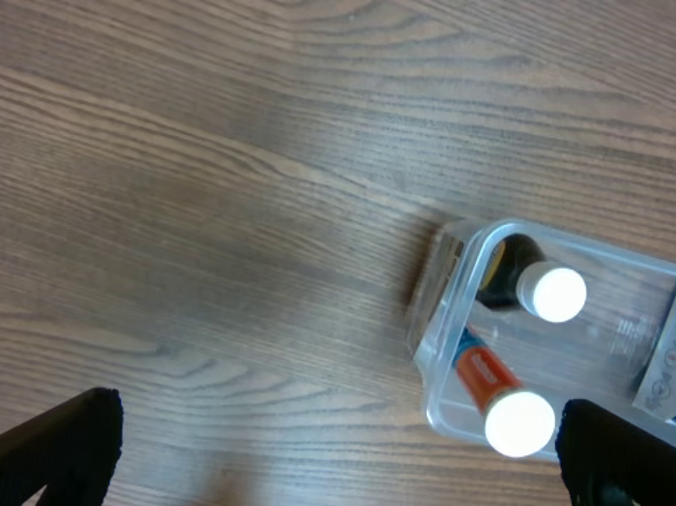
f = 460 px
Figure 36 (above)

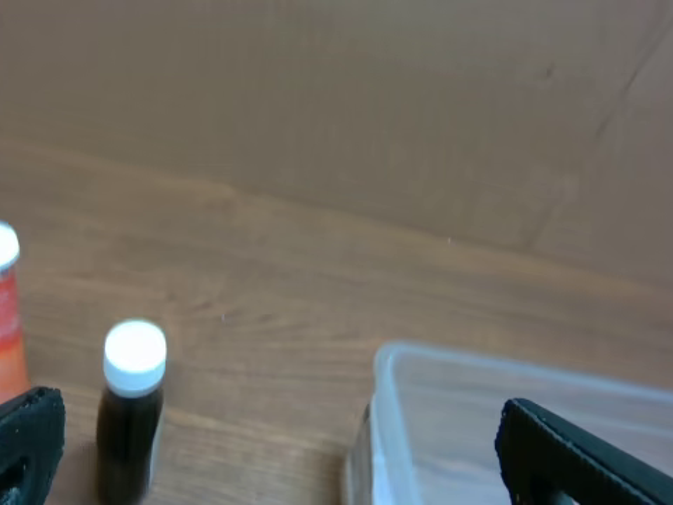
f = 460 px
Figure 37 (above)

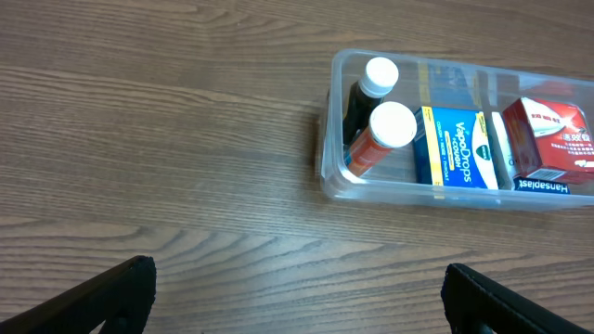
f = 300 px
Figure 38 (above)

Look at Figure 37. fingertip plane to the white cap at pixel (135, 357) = 110 mm
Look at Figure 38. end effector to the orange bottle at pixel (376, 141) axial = 132 mm
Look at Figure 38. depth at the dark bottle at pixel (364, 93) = 270 mm
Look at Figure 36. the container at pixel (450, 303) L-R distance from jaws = right by 65 mm
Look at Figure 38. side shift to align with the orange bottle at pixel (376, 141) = right by 56 mm
